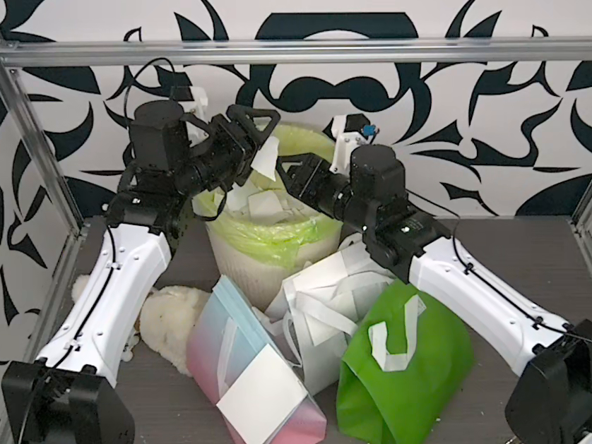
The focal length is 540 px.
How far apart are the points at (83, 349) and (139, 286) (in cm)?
9.6
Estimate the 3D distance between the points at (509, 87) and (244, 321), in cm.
70.2
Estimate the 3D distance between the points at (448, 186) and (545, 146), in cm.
21.6
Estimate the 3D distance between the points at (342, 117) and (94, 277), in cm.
41.9
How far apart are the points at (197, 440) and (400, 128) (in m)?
0.726
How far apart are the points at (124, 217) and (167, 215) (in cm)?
4.6
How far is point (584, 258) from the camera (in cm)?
121.3
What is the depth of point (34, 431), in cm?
48.7
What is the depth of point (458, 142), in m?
1.147
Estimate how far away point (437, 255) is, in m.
0.631
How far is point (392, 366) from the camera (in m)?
0.781
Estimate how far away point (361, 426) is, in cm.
87.7
